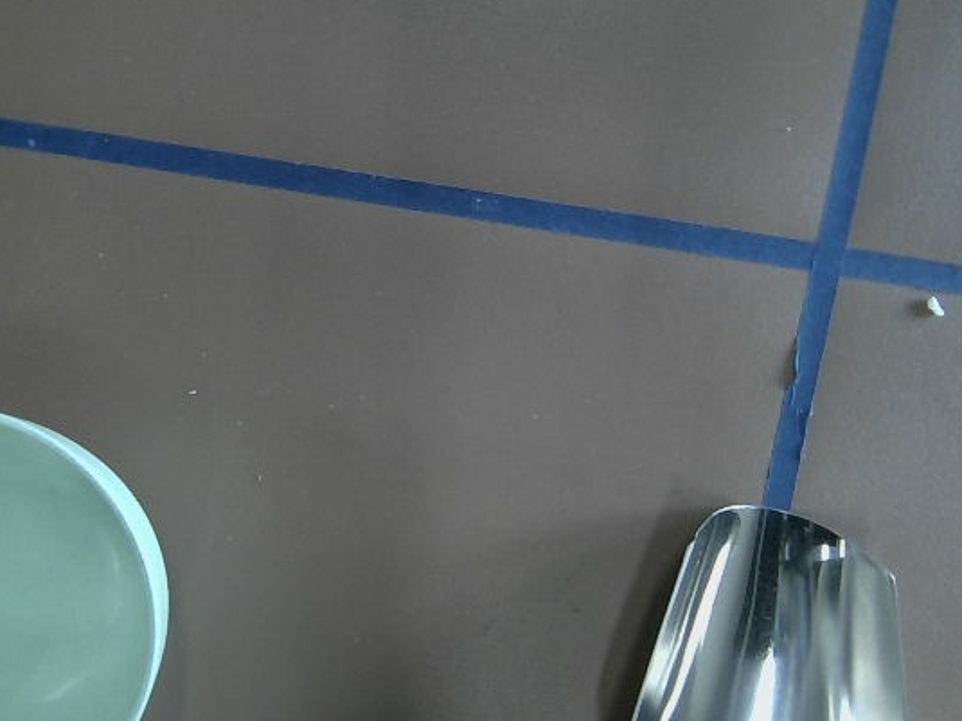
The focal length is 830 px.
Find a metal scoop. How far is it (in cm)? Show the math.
Pixel: (768, 689)
Edge pixels: (644, 678), (903, 678)
Apparent size = 903 - 644 = 259 px
Real size ≈ 8.9 cm
Distance = focal length × real size / apparent size = 830 × 8.9 / 259 = 28.5 cm
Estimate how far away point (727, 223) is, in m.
0.289
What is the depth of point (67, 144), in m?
0.303
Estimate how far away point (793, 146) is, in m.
0.286
